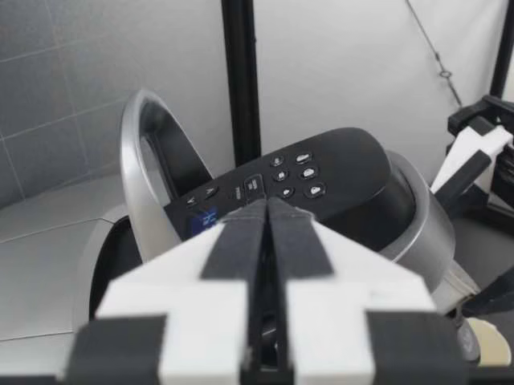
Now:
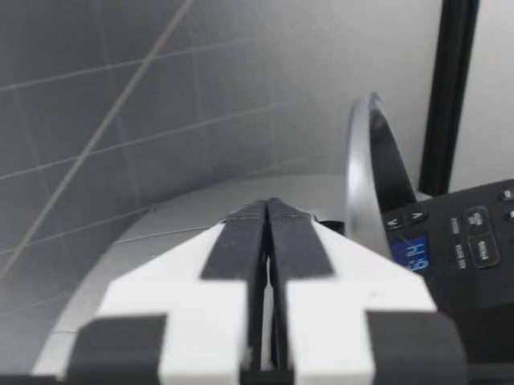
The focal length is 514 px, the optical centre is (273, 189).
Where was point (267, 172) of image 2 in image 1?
[84, 178]
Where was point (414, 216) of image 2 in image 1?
[207, 191]
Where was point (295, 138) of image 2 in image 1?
[105, 142]
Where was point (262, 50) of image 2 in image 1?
[54, 62]
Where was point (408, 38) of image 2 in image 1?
[197, 39]
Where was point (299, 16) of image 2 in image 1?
[86, 27]
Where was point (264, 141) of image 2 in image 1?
[74, 149]
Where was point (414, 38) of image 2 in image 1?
[203, 39]
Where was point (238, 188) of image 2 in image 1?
[52, 197]
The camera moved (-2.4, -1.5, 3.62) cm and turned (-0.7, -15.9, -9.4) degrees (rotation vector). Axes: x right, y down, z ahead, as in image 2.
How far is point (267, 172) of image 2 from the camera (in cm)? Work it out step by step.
In image 1: (84, 178)
Lens distortion: small
Without the rotation = (84, 178) rotated by (0.7, 15.9, 9.4) degrees = (238, 155)
Parallax in x = 238 − 267 = -29 px
Pixels from centre = 238 − 273 = -35 px
Depth = (focal length × move right − pixels from centre × move ahead) ÷ parallax = (514 × (-2.4) − (-35) × 3.62) ÷ (-29) = (-1233.6 − (-126.7)) ÷ (-29) = -1106.9 ÷ (-29) = 38.2 cm
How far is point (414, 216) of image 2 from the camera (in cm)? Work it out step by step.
In image 1: (207, 191)
Lens distortion: small
Without the rotation = (207, 191) rotated by (0.7, 15.9, 9.4) degrees = (351, 186)
Parallax in x = 351 − 414 = -63 px
Pixels from centre = 351 − 273 = 78 px
Depth = (focal length × move right − pixels from centre × move ahead) ÷ parallax = (514 × (-2.4) − 78 × 3.62) ÷ (-63) = (-1233.6 − 282.36) ÷ (-63) = -1515.96 ÷ (-63) = 24.1 cm
